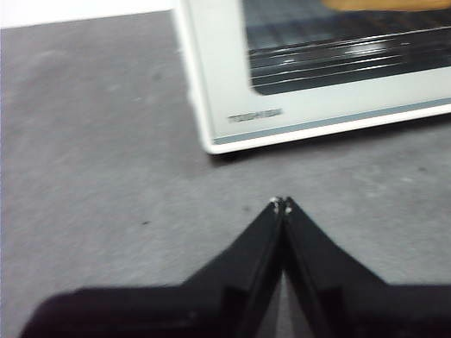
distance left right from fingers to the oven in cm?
Probably 2.4 centimeters right.

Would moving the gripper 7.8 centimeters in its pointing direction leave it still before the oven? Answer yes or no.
Yes

